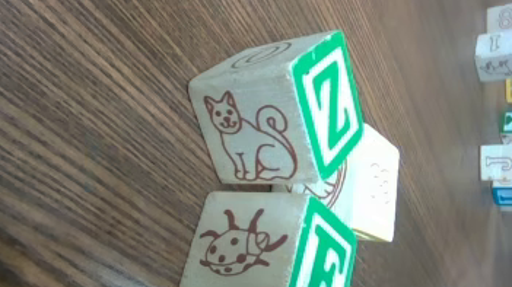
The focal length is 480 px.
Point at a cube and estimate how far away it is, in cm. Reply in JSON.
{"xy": [274, 99], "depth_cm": 10.5}
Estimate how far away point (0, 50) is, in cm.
8.3
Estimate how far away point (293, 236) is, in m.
0.102
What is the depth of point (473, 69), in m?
0.383
